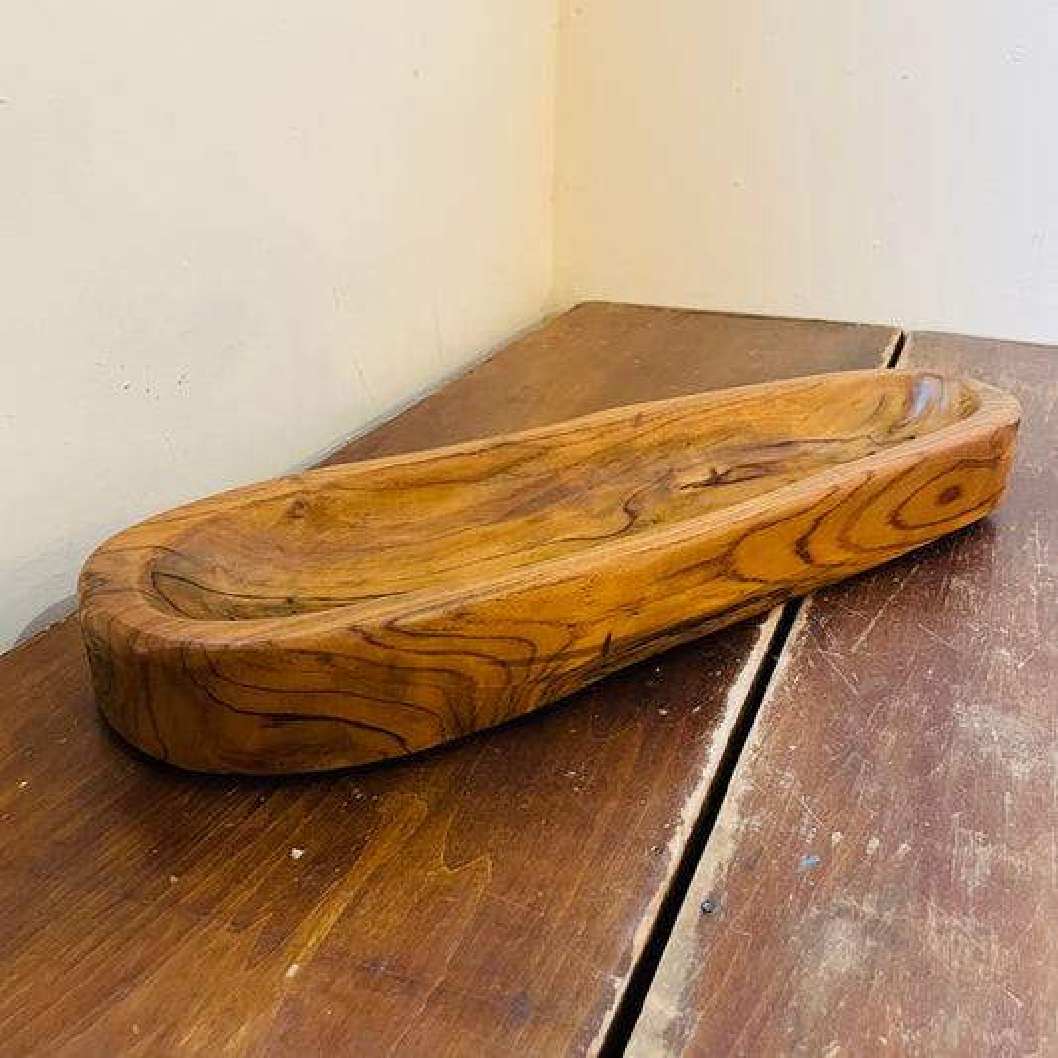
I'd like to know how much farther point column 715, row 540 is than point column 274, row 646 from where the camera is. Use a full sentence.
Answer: Along the viewing axis, point column 715, row 540 lies beyond point column 274, row 646 by 8.5 cm.
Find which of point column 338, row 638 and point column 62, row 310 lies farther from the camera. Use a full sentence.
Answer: As for point column 338, row 638 and point column 62, row 310, the farther away is point column 62, row 310.
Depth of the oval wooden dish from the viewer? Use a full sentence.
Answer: The depth at the oval wooden dish is 72.7 cm.
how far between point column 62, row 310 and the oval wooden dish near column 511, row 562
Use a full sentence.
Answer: The actual distance between point column 62, row 310 and the oval wooden dish near column 511, row 562 is close to 25.3 cm.
